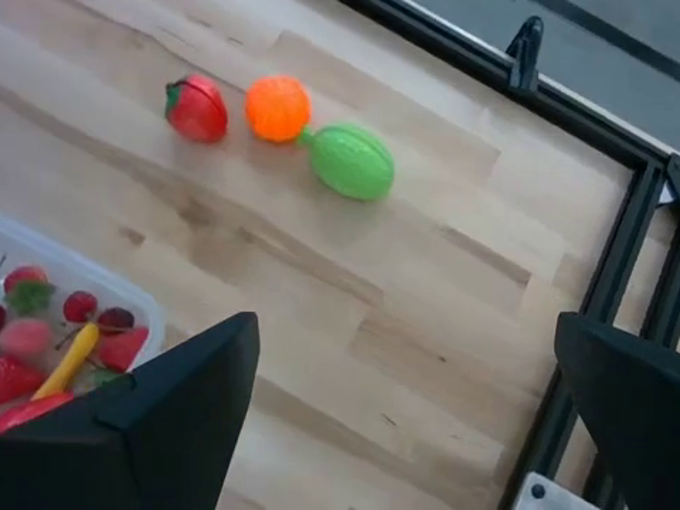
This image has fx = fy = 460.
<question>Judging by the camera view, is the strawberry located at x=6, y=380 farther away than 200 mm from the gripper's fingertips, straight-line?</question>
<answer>yep</answer>
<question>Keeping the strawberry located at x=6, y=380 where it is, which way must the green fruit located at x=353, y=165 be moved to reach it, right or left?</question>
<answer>left</answer>
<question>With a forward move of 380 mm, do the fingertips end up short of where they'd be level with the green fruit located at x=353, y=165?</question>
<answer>nope</answer>
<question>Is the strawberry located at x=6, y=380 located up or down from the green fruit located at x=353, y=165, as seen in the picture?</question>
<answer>down</answer>
